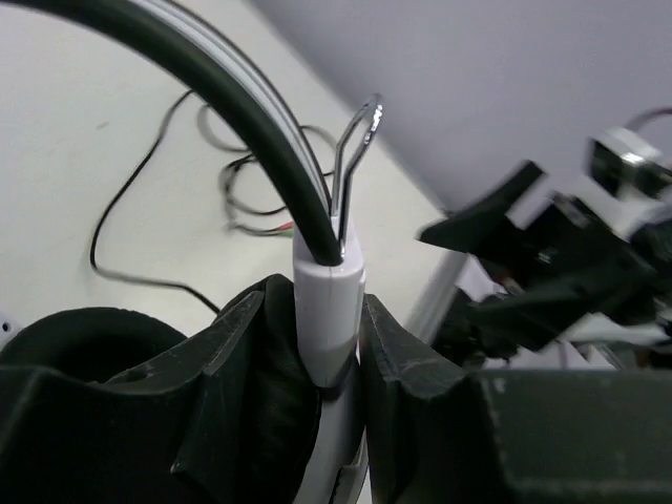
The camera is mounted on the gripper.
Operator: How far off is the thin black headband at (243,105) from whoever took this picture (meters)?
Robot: 0.081 m
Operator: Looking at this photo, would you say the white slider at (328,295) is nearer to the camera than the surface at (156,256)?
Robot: yes
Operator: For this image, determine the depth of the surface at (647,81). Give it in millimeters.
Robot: 579 mm
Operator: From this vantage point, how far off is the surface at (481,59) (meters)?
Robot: 0.677 m
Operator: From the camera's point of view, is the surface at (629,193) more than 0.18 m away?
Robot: yes
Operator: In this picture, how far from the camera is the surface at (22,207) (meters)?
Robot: 0.414 m
